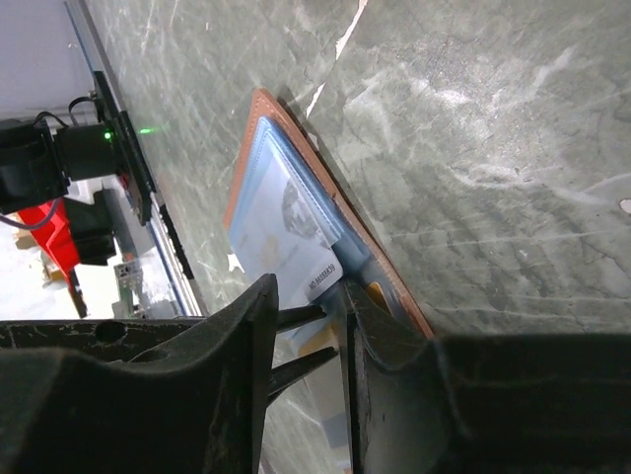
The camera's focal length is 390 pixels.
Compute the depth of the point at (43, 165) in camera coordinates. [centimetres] 41.3 centimetres
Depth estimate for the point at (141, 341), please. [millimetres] 136 millimetres
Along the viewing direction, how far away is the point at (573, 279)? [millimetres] 85 millimetres
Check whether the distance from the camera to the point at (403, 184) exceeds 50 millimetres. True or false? True
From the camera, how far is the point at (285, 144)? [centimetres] 15.5 centimetres
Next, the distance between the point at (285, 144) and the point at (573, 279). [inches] 4.3 inches
